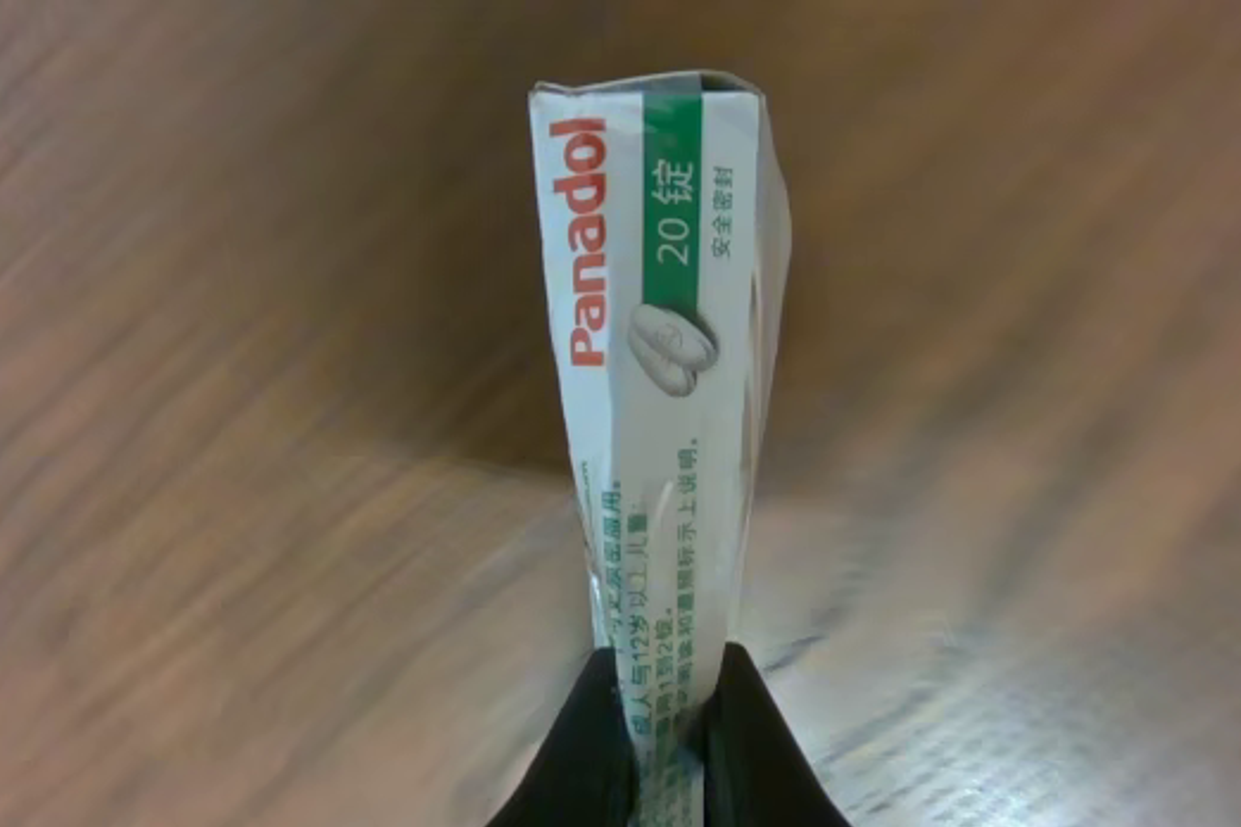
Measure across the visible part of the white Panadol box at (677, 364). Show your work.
True span ≈ 5.9 cm
Opposite edges: (651, 76), (708, 693)
Apparent span = √((708 - 651)² + (693 - 76)²) = 620 px
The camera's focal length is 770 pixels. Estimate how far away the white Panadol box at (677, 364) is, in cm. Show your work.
Distance = focal length × true span / apparent span = 770 × 5.9 / 620 = 7.3 cm
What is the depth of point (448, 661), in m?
0.14
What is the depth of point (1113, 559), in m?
0.13
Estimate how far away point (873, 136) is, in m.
0.12
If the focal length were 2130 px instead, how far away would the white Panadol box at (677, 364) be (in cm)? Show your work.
Distance = focal length × true span / apparent span = 2130 × 5.9 / 620 = 20.3 cm
